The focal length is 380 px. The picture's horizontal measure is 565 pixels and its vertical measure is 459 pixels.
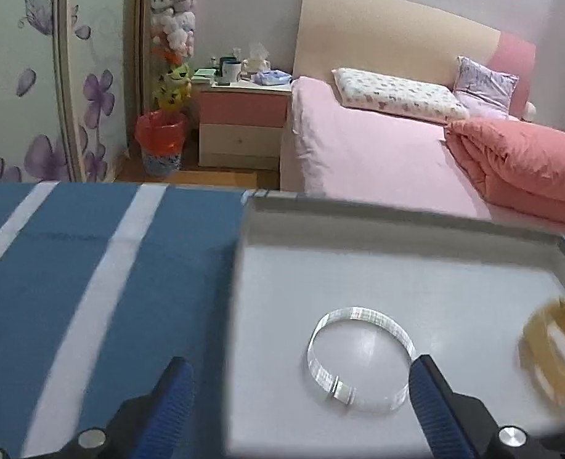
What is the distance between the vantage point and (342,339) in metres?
0.233

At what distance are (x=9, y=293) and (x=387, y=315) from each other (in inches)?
11.18

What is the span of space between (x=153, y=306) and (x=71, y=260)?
0.091 meters

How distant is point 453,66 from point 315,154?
1324 mm

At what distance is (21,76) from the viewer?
3.037 feet

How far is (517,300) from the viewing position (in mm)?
280

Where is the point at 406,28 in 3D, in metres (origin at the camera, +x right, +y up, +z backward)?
(0.666, 1.139, -1.816)

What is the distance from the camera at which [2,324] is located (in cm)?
20.7

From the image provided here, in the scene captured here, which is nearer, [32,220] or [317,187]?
[32,220]

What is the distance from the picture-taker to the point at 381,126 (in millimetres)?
1511

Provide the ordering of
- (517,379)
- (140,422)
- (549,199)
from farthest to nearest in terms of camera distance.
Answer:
(549,199)
(517,379)
(140,422)

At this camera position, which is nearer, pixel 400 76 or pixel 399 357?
pixel 399 357

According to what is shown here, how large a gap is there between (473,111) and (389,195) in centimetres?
113.2

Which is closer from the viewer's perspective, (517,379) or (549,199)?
(517,379)

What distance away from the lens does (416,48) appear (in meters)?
1.872

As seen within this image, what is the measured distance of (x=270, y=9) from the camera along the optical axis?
182.6cm

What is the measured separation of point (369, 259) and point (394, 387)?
0.121m

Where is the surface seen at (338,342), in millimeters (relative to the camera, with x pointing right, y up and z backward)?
(35, -71, -231)

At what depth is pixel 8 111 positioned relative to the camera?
2.949ft

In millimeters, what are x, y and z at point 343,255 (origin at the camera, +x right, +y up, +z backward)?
(49, -21, -303)

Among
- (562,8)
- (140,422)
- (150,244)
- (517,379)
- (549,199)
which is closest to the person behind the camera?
(140,422)

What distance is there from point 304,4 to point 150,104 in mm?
1024

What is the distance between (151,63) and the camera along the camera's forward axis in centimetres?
185.3
